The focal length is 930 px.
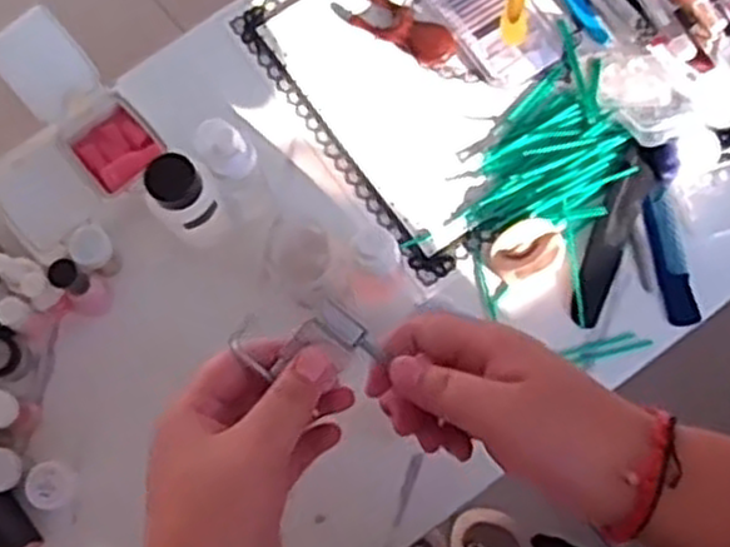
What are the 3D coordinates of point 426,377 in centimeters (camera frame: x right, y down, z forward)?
(2.8, 4.8, 43.1)

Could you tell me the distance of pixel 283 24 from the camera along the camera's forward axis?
0.783 m

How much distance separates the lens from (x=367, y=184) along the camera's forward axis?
747 mm

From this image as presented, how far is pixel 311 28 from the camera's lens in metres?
0.782

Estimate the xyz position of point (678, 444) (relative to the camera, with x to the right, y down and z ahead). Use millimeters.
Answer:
(134, 73, 405)

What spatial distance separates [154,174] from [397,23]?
26.3 centimetres

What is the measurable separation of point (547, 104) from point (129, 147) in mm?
336

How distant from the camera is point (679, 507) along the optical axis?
15.73 inches

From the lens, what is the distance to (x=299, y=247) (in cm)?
63.2

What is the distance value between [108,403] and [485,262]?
31.5 centimetres

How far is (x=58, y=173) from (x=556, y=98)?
40.4 centimetres

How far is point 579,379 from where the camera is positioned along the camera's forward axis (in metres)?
0.428

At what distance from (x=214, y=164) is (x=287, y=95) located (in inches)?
6.51

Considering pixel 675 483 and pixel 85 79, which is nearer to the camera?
pixel 675 483

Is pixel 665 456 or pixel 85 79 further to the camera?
pixel 85 79

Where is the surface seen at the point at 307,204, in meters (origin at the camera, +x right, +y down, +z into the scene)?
(-0.047, -0.056, 0.750)

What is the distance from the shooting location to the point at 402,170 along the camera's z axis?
0.750 meters

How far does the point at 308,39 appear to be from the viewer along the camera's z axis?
30.64 inches

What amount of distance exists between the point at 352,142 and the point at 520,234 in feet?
0.509

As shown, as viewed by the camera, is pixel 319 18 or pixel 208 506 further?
pixel 319 18

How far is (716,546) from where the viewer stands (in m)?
0.395
